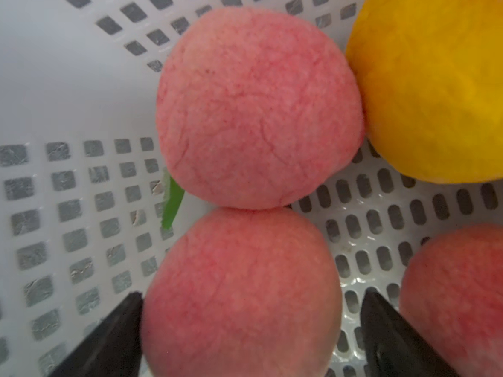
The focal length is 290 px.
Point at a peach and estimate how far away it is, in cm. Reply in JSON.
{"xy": [245, 308], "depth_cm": 7.7}
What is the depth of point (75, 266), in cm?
10.1
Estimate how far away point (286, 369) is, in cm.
7.6
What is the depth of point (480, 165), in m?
0.078
